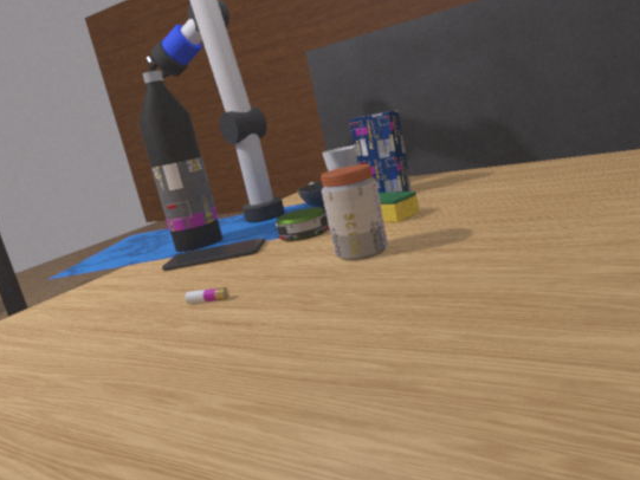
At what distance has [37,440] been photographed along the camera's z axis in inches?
14.18

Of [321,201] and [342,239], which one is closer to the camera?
[342,239]

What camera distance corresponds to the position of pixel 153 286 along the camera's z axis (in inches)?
27.30

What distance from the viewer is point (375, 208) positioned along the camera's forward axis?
1.951 feet

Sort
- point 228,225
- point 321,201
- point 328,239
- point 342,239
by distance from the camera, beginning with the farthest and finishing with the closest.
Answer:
point 228,225 > point 321,201 > point 328,239 > point 342,239

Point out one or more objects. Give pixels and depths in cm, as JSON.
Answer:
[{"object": "phone", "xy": [214, 254], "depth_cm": 76.5}, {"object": "bottle", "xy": [178, 168], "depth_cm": 83.2}, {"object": "jar", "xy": [354, 212], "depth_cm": 58.4}, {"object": "can", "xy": [302, 224], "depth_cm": 75.7}]

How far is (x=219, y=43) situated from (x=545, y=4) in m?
0.71

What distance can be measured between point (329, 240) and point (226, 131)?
0.38 m

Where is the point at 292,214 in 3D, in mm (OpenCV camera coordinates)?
(-45, -42, 805)

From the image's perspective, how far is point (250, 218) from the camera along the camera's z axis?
3.266 ft

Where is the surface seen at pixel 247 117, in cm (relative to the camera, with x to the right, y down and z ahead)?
(-14.2, -24.1, 95.4)

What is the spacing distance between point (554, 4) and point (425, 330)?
97.1cm

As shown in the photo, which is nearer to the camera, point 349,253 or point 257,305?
point 257,305

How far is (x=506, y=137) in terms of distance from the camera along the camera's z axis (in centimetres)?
117.1

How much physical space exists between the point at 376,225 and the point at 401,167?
0.37m

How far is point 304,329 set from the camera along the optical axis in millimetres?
443

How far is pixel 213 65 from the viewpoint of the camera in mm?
949

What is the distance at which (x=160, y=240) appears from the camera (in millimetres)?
1030
